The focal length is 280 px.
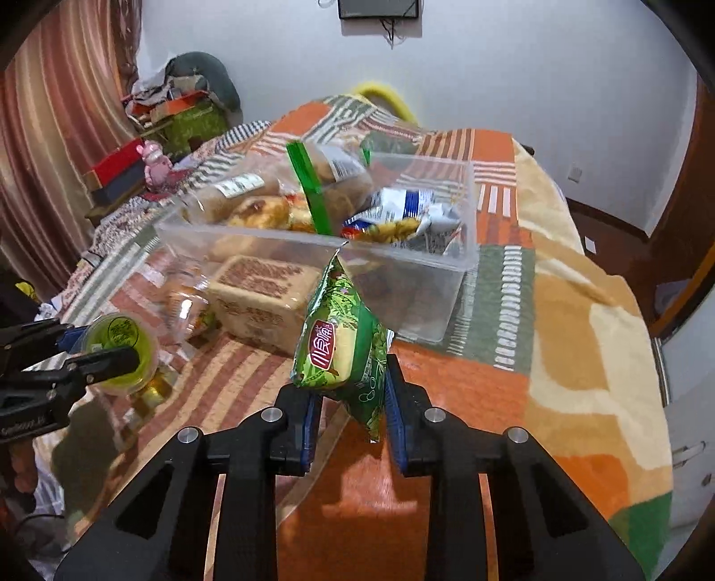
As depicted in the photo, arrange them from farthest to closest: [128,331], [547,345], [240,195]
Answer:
[240,195], [547,345], [128,331]

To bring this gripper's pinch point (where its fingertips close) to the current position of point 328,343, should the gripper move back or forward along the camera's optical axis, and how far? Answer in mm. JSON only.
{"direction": "back", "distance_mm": 46}

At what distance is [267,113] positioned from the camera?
4.615 feet

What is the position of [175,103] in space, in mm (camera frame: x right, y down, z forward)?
(-975, -1089, 1027)

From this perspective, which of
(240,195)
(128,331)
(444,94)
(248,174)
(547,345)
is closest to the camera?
(128,331)

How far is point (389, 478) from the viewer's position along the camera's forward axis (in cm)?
11.8

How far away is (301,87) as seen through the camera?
4.088 ft

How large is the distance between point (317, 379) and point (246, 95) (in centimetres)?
190.3

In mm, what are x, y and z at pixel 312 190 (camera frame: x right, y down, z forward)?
(-26, -73, 180)

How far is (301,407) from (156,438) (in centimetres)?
13.9

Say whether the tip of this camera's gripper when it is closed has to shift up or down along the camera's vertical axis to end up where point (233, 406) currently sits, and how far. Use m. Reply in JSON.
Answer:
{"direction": "down", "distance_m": 0.032}

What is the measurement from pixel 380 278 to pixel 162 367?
179 mm

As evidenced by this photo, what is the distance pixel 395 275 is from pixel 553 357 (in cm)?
13.4

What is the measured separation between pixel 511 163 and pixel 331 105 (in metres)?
0.53

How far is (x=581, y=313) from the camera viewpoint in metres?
0.17

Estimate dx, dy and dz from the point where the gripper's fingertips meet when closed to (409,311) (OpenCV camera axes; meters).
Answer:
(0.034, -0.028, 0.031)

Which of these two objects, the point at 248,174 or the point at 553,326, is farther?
the point at 248,174

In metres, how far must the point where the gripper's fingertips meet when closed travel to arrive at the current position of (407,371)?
0.05

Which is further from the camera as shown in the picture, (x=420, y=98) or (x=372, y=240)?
(x=420, y=98)

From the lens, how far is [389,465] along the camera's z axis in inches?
4.87

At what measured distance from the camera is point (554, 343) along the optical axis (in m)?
0.16

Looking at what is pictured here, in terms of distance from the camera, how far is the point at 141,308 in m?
0.25

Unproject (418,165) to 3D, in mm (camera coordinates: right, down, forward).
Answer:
(65, -125, 235)

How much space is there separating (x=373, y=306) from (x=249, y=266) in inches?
3.27

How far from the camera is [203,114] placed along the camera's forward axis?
1.23 m

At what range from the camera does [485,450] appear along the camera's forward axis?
6.2cm

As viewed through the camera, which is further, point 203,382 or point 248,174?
point 248,174
